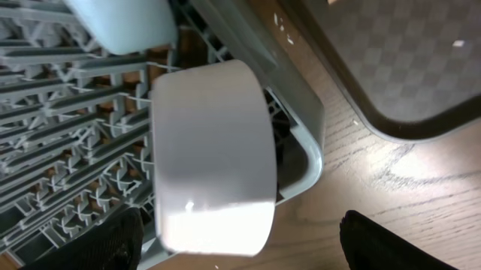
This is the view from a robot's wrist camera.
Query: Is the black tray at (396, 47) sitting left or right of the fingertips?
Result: right
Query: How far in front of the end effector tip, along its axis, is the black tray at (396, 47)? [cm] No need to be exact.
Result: 14 centimetres
